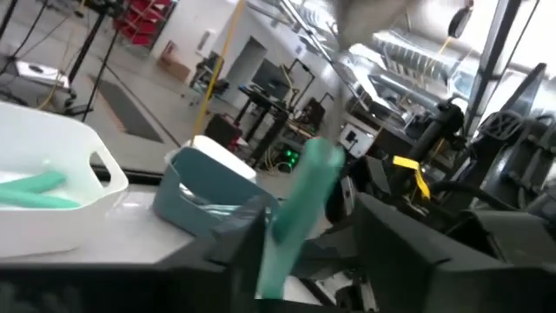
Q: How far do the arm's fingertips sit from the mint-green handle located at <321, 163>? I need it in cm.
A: 2.1
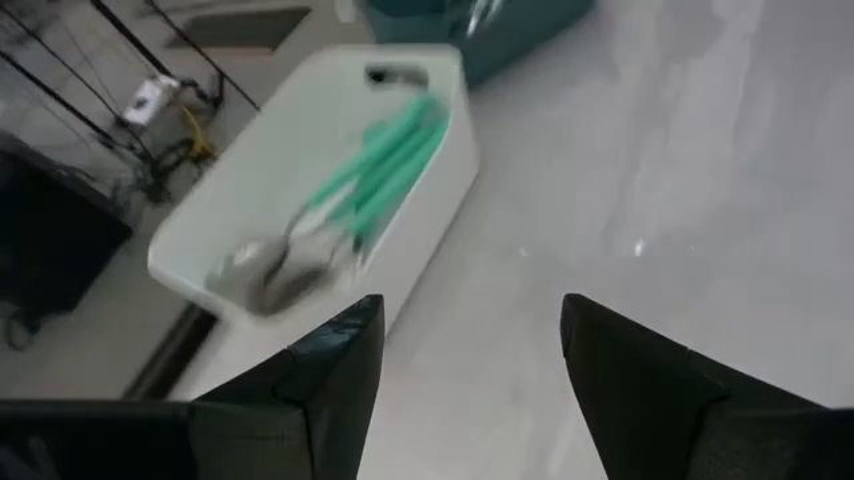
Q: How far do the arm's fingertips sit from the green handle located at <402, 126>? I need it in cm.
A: 20.5
